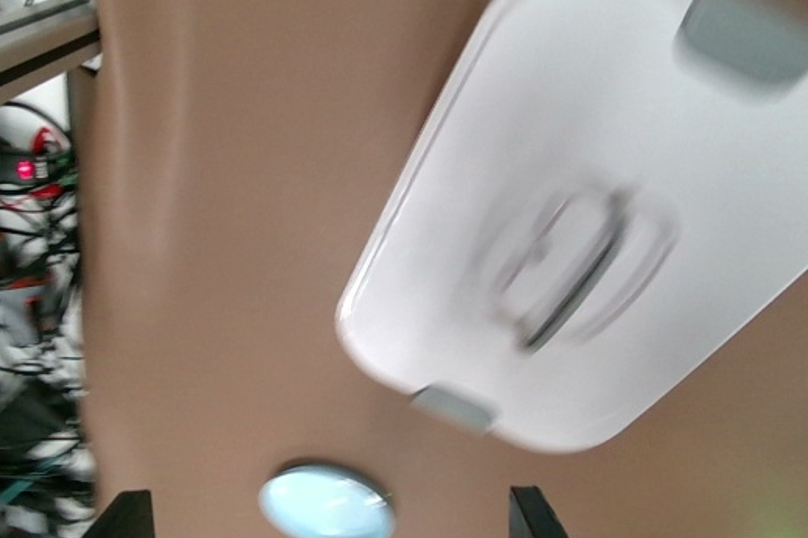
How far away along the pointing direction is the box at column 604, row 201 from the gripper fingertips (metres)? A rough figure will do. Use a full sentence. The approach depth from the fingertips to the box at column 604, row 201 is about 0.20 m.
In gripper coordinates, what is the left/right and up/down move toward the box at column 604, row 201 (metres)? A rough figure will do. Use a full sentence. Move the gripper 0.15 m to the right and 0.08 m up.
